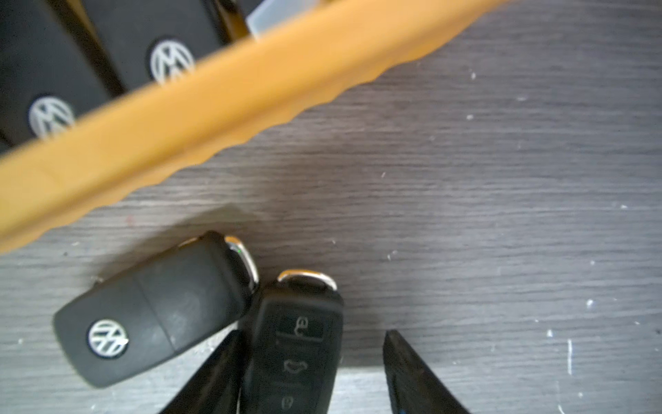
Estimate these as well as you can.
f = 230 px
Q1. Distance from camera to pixel (284, 333): does it exceed 14 centimetres? (Y/N)
A1. N

Q2. Taking depth into account, what's the distance between pixel (129, 245) and pixel (491, 92)?
A2. 15 centimetres

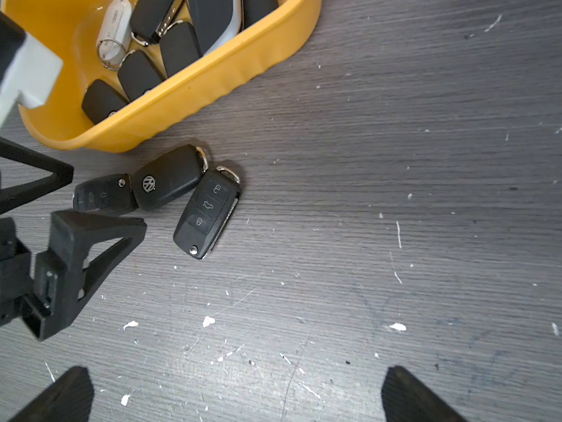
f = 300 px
Q3. Distance from camera to pixel (547, 58): does it exceed 10 centimetres? (Y/N)
A3. Y

Q4. Taking depth into account, what's the distance between pixel (351, 162) and pixel (88, 332)?
A4. 27 centimetres

